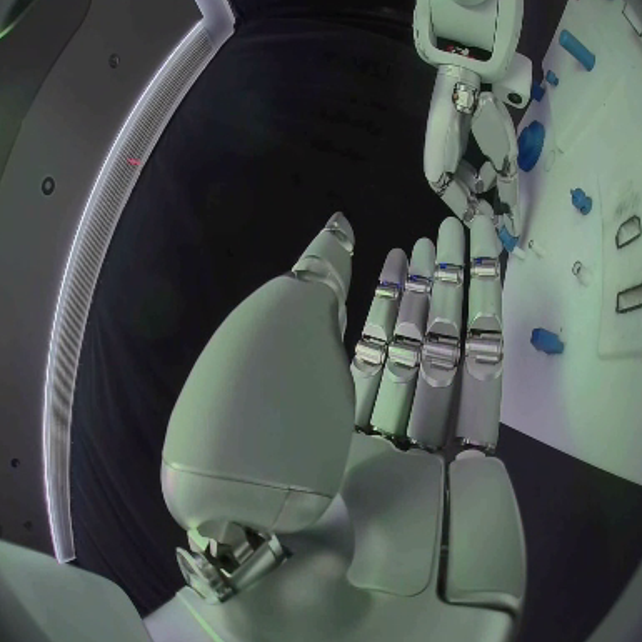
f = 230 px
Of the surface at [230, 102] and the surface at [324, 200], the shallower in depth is the surface at [324, 200].
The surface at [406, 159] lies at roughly 0.663 metres from the camera.
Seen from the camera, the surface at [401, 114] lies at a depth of 0.693 metres.
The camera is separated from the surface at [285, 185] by 0.715 metres.
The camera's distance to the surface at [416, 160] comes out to 0.657 metres.
